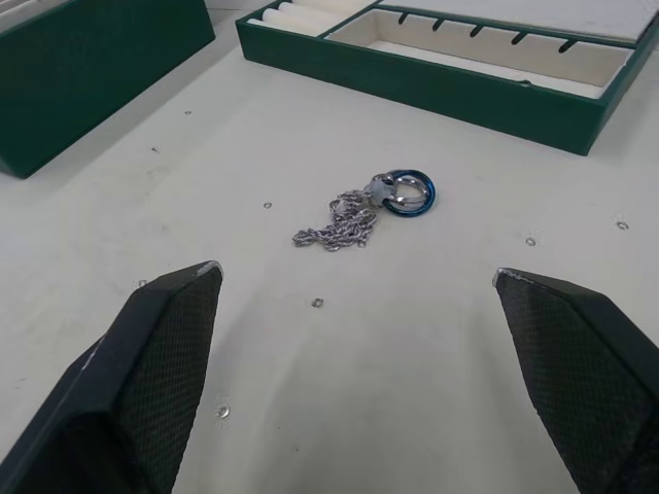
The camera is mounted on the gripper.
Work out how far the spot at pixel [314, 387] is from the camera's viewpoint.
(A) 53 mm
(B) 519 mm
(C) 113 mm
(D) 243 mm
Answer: (C) 113 mm
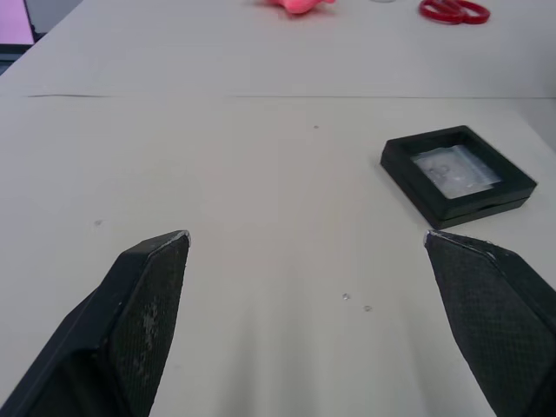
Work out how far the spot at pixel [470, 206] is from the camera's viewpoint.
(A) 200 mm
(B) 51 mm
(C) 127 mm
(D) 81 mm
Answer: (A) 200 mm
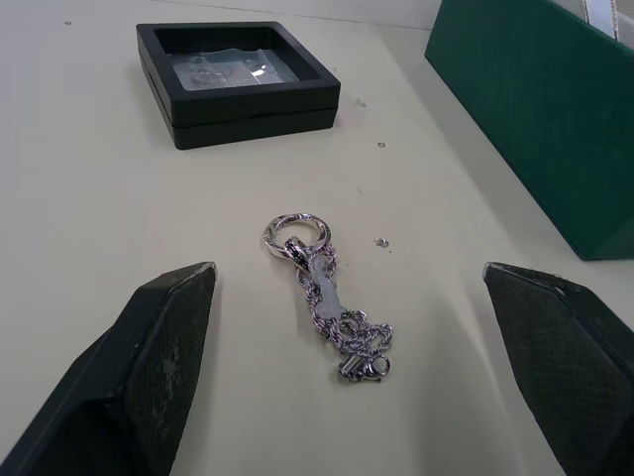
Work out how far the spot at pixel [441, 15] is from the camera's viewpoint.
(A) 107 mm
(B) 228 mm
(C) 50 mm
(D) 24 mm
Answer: (B) 228 mm
